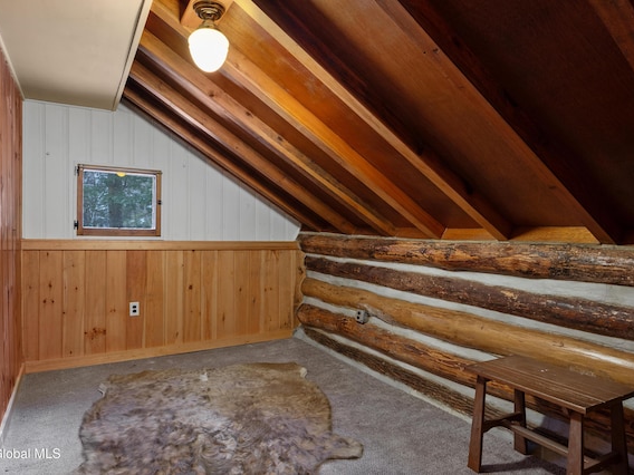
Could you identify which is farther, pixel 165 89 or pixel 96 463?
pixel 165 89

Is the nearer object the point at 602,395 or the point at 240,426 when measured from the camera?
the point at 602,395

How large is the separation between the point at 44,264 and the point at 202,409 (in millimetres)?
2019

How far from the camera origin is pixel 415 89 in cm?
202

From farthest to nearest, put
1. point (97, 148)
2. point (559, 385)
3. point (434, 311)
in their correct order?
point (97, 148), point (434, 311), point (559, 385)

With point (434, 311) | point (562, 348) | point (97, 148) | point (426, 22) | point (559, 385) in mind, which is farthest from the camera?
point (97, 148)

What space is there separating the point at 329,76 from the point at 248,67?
61 cm

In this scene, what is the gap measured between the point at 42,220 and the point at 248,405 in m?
2.42

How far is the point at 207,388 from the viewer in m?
3.24

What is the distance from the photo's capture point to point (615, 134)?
1763mm

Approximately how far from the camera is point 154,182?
414 centimetres

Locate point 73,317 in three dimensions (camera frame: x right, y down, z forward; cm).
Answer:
(-219, 72, 378)

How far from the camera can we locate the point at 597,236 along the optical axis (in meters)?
2.19

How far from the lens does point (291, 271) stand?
16.3ft

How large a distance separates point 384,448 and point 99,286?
2887 millimetres

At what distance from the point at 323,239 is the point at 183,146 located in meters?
1.70

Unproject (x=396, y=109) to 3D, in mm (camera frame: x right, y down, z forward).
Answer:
(413, -663, 2232)

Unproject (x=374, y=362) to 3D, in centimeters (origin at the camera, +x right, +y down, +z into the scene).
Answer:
(49, 108, 369)

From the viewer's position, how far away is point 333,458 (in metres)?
2.29

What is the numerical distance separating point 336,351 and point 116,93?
3.02 m

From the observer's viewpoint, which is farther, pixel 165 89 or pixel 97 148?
pixel 97 148

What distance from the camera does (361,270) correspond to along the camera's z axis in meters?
3.99

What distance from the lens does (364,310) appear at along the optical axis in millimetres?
3837
